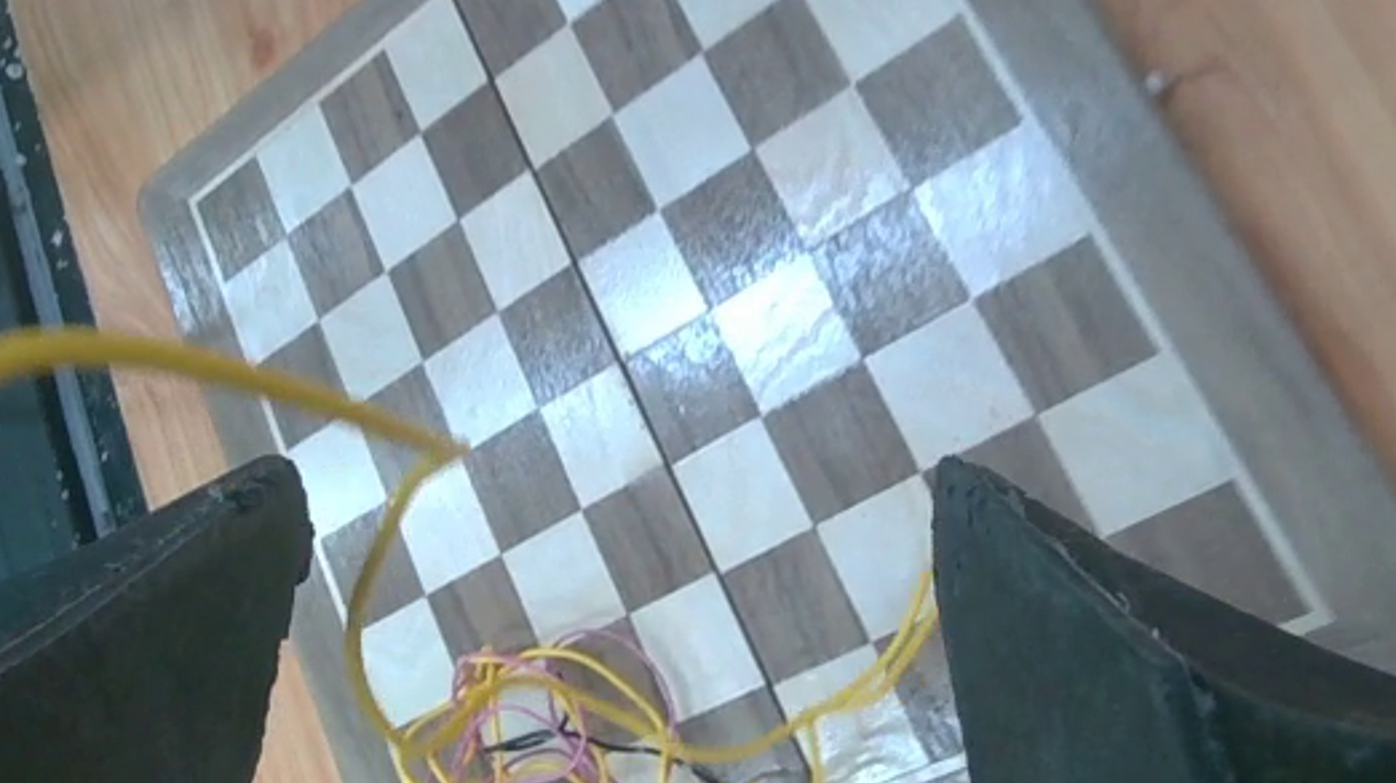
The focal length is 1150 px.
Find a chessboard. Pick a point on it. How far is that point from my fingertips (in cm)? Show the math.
Where the fingertips would meet: pixel (606, 490), depth ≈ 14.9 cm
Chessboard: pixel (707, 199), depth ≈ 30.0 cm
Forward = object depth - fingertip depth = 30.0 - 14.9 = 15.1 cm
Right of the fingertips ≈ 2.0 cm
Down from the fingertips ≈ -5.8 cm
Distance = sqrt(forward^2 + right^2 + down^2) = sqrt(15.1^2 + 2.0^2 + (-5.8)^2) = 16.3 cm
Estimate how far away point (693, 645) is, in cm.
29.6
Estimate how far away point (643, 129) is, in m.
0.310
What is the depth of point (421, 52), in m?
0.343
